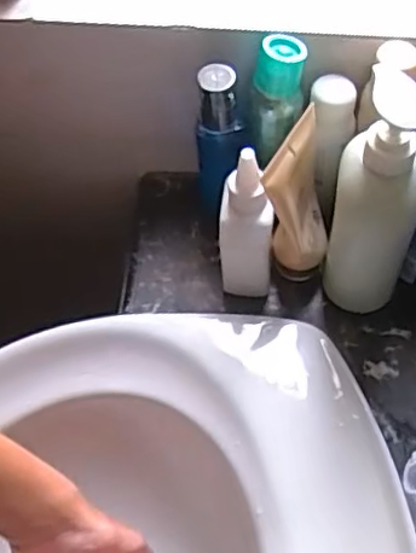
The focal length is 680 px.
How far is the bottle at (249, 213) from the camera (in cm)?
53.8
